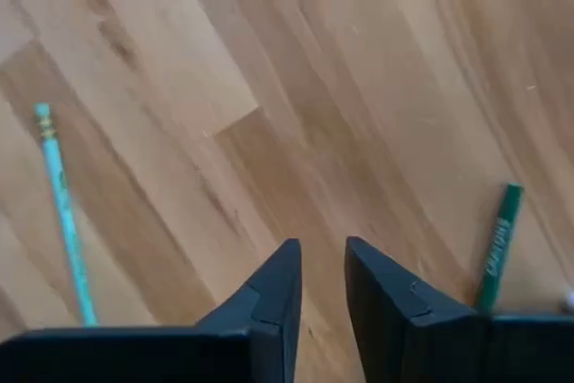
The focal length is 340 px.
remaining stroke from fingertips to the green crayon at (495, 247) ... 72 mm
the green crayon at (495, 247) lateral displacement from the jaws ... 106 mm to the right
L/R of the teal pencil at (67, 217) w.r.t. gripper ... left
forward gap from the jaw tips along the gripper's axis to the teal pencil at (67, 217) ... 102 mm
